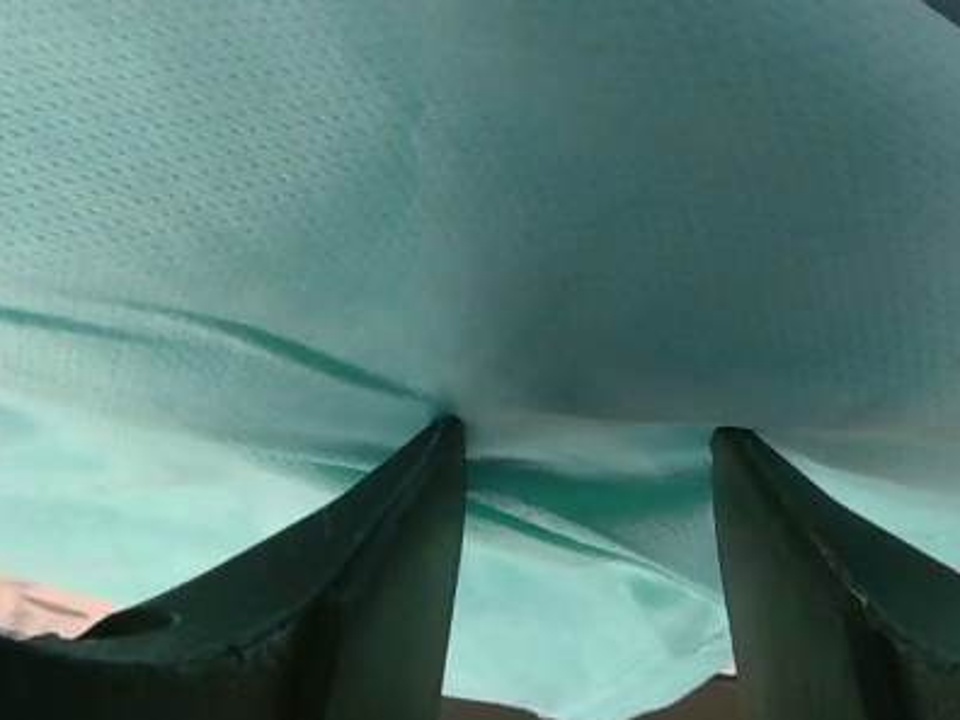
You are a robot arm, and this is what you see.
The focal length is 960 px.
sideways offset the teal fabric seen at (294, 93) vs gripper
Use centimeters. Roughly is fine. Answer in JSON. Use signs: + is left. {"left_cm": 3}
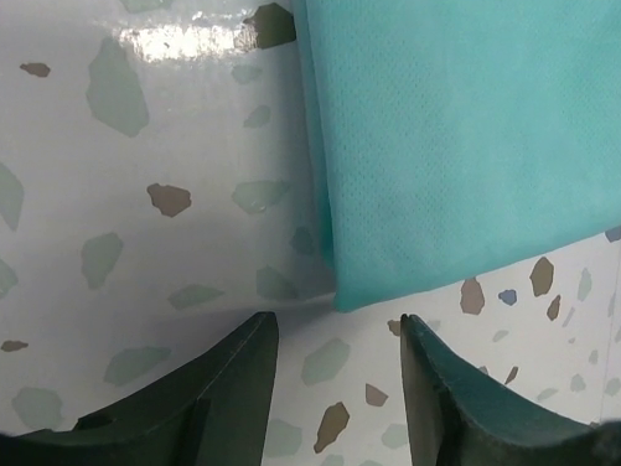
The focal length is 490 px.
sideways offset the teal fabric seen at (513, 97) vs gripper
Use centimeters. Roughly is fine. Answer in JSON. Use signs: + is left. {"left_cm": -6}
